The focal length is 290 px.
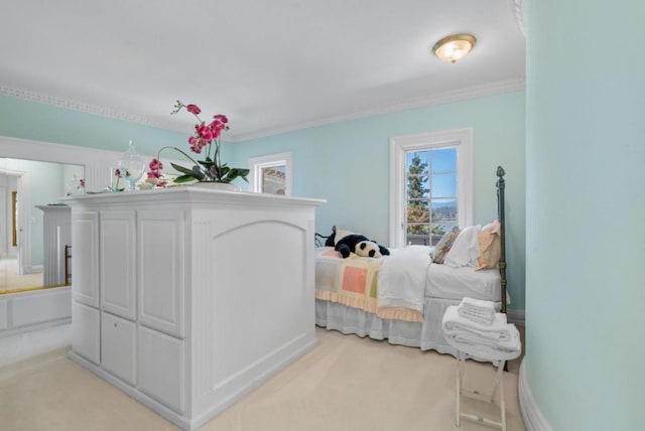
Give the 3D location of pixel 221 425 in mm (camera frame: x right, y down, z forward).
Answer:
(-544, 1129, 1583)

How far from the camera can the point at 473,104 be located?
3.37 metres

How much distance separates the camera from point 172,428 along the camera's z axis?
1.56 meters

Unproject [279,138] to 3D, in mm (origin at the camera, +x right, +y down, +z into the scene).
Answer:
(-715, -1287, 4918)

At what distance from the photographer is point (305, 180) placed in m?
4.64

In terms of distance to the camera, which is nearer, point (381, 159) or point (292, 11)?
point (292, 11)

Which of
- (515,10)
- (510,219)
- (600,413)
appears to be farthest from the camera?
(510,219)

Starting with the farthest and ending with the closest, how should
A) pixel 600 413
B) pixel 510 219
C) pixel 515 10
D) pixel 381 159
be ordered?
pixel 381 159, pixel 510 219, pixel 515 10, pixel 600 413

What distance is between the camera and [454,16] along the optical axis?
2.08 m

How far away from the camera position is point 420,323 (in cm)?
254

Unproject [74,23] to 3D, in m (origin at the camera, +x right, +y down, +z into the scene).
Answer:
(-1.78, -1.38, 2.11)

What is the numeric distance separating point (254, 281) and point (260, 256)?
6.7 inches

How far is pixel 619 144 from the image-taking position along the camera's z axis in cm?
84

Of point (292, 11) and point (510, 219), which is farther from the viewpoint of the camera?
point (510, 219)

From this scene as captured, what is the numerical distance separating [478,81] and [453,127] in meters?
0.53

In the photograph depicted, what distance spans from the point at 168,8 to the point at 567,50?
2276mm

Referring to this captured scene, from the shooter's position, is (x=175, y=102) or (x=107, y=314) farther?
(x=175, y=102)

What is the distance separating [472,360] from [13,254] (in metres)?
4.61

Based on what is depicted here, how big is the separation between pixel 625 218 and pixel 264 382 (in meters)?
2.03

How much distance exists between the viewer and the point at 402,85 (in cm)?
324

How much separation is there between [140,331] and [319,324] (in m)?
1.69

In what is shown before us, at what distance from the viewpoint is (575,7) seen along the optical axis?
3.51 ft

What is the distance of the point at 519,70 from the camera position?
2.93 metres
